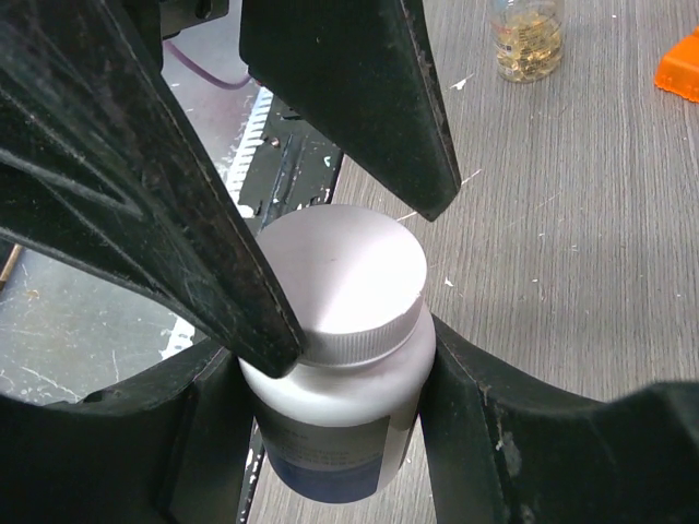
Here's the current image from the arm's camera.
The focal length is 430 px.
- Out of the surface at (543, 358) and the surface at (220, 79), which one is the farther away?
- Of the surface at (543, 358) and the surface at (220, 79), the one sitting further away is the surface at (220, 79).
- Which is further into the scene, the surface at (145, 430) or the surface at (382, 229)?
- Of the surface at (145, 430) and the surface at (382, 229), the camera is farther from the surface at (382, 229).
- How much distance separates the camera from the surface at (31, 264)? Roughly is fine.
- The surface at (31, 264) appears at a camera distance of 534 millimeters.
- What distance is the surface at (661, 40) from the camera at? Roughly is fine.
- Seen from the camera, the surface at (661, 40) lies at a depth of 319 millimeters.
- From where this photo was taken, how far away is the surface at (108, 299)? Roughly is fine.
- The surface at (108, 299) has a depth from the camera of 448 millimeters.
